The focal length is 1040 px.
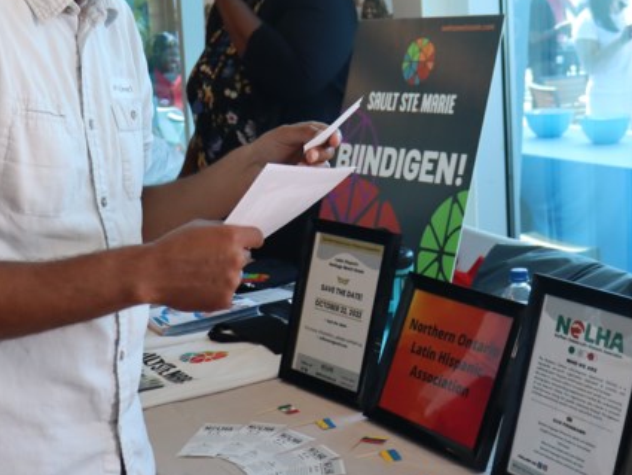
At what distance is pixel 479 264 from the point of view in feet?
8.68

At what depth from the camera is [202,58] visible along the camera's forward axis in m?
3.11

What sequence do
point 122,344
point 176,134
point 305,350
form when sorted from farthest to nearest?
1. point 176,134
2. point 305,350
3. point 122,344

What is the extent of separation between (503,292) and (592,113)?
73 cm

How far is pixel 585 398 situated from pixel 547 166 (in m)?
1.92

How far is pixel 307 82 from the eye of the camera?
9.27 feet

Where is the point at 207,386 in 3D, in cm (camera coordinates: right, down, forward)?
(-19, 26, 192)

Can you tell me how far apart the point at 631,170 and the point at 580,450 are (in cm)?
168

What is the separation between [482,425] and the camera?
1.48m

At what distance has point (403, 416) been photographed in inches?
64.0

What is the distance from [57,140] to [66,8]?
165 millimetres

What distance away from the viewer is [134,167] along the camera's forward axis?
53.8 inches

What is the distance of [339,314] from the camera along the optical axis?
1817mm

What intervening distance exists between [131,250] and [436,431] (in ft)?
2.06

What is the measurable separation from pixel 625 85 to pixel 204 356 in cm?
142

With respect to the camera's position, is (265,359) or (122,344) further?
(265,359)

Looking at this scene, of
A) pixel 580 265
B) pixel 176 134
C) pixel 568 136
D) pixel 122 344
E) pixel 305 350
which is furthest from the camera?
pixel 176 134

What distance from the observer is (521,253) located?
256 centimetres

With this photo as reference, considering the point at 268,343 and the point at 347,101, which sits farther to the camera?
the point at 347,101

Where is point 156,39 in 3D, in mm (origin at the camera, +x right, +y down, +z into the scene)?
(-775, -972, 5159)

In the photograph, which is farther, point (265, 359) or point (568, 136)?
point (568, 136)

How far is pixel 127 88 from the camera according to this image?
53.8 inches

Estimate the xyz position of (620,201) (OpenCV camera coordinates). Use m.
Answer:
(0.86, -0.10, 2.87)
